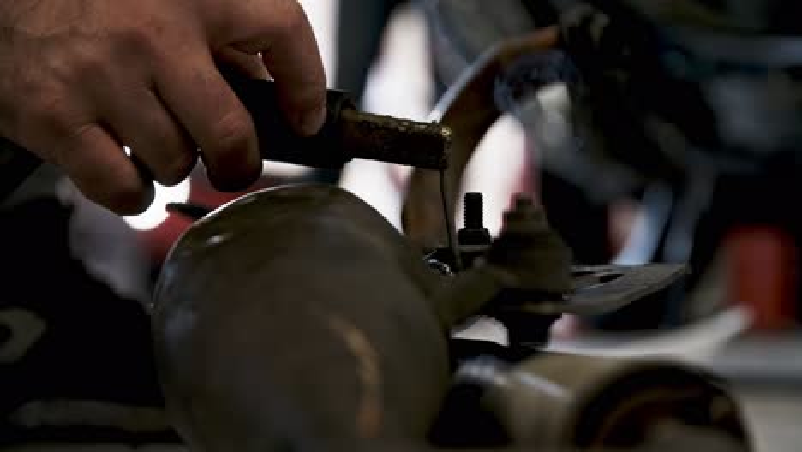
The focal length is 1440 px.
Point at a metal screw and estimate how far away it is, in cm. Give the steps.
Position in the image: (473, 221)
Endpoints: (472, 192), (475, 243)
Apparent size = √((475 − 472)² + (243 − 192)²) = 51 px
True size ≈ 1.8 cm
Distance = focal length × true size / apparent size = 1440 × 1.8 / 51 = 50.8 cm
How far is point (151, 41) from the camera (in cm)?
44.7
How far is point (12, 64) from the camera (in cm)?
46.8
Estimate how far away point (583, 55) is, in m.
0.717
